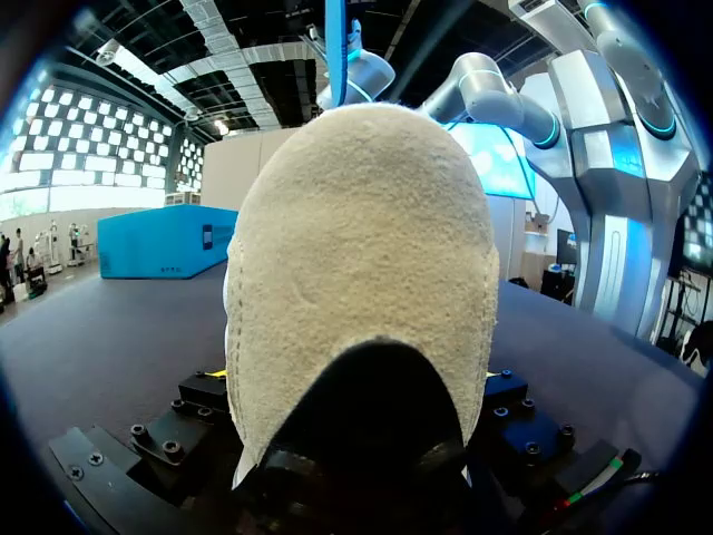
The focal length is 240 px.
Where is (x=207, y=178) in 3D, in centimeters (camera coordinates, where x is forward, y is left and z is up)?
(214.9, 166.8, 107.1)

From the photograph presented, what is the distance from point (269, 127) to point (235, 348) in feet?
22.678

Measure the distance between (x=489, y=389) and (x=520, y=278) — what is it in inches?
107.21

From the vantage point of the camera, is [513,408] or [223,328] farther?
[223,328]

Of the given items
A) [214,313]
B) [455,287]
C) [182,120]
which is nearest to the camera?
[455,287]

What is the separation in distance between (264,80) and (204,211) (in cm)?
527.8

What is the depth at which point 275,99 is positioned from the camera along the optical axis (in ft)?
14.212

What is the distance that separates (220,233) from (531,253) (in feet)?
9.961

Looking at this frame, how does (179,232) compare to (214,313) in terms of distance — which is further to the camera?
(179,232)

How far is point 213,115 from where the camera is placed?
4327mm

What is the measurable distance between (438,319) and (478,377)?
1.09 inches

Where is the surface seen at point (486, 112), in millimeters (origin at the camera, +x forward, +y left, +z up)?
(363, -286, 349)

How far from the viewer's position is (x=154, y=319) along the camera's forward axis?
7.55 inches

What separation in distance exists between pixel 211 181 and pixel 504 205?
3.344 metres

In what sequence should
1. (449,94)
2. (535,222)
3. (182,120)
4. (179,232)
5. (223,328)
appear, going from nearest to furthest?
(223,328), (179,232), (449,94), (535,222), (182,120)

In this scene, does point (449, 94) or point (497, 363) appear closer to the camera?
point (497, 363)

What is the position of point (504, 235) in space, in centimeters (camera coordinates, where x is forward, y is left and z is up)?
(232.5, -174.1, 43.4)

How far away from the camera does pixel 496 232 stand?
2.331 meters

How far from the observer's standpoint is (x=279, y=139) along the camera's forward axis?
2.086 meters

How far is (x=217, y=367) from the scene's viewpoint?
0.140 meters

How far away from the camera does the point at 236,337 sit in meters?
0.060

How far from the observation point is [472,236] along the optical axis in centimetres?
6.4

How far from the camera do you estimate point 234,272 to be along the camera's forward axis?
0.206 feet
